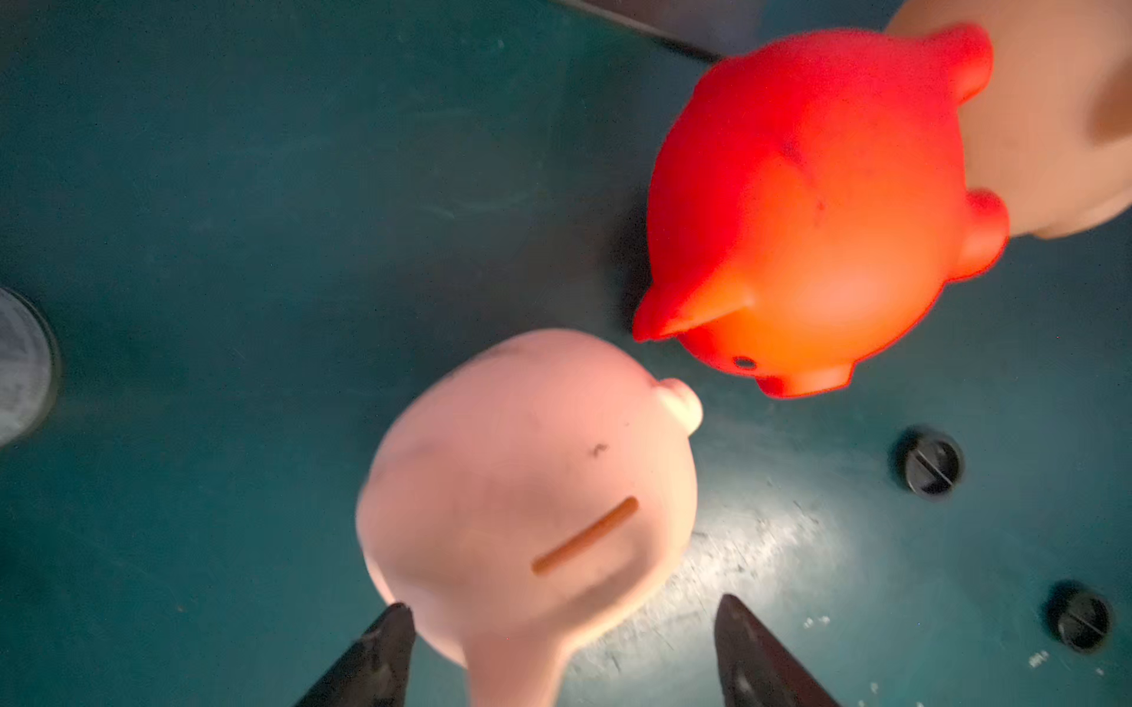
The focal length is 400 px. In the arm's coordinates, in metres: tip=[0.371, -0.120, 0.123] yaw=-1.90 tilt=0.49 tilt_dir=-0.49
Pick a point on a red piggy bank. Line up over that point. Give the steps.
Red piggy bank: pixel (819, 219)
Going straight down, the gripper lands at: (559, 577)
Error right in the image ≈ 0.078 m
Error up in the image ≈ 0.090 m
Image right, in the arm's axes = (cos(yaw), sin(yaw)) = (cos(-1.90), sin(-1.90)) = (-0.323, -0.946)
Image up, in the arm's axes = (-sin(yaw), cos(yaw)) = (0.946, -0.323)
Move = error right × image right + error up × image up = 0.078 × (-0.323, -0.946) + 0.090 × (0.946, -0.323) = (0.060, -0.103) m
Target = tip + move = (0.371, -0.120) + (0.060, -0.103) = (0.431, -0.223) m
Distance to move = √(0.060² + (-0.103)²) = 0.119 m
Lined up before moving (within 0.02 m)? 0.119 ≥ 0.02, so no
